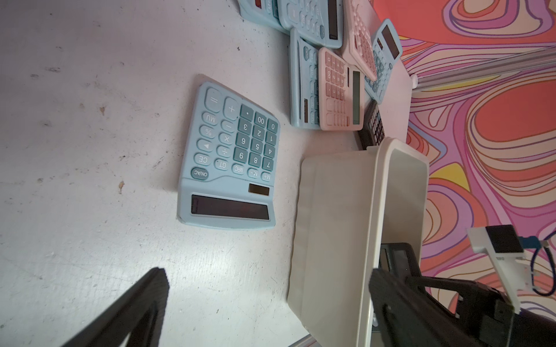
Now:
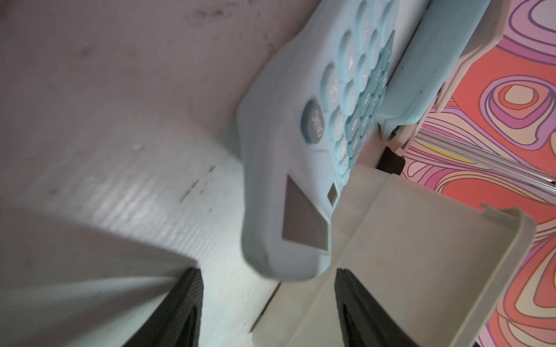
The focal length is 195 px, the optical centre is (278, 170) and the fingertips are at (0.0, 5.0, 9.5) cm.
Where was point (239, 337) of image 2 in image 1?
[274, 303]
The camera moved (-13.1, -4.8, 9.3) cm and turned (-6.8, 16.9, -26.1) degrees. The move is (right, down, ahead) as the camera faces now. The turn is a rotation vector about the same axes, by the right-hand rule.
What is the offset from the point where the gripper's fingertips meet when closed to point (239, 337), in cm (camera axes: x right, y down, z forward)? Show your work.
In image 1: (274, 303)
Lens distortion: small
Corrected for the turn = (274, 303) rotated by (6.8, -16.9, 26.1) degrees = (163, 254)
Parallax in y = 254 − 337 = -83 px
Pixels from centre = 254 − 170 = 84 px
Depth = (focal length × move down − pixels from centre × move ahead) ÷ parallax = (195 × (-4.8) − 84 × 9.3) ÷ (-83) = (-936 − 781.2) ÷ (-83) = -1717.2 ÷ (-83) = 20.7 cm
Right of the camera ≈ -4.2 cm
Down from the camera ≈ 16.6 cm
From the fingertips = (right, down, depth) − fingertips = (-4.2, 16.6, 20.7) − (0.0, 5.0, 9.5) = (-4.2, 11.6, 11.2) cm
Would closing now pinch that exact spot? no
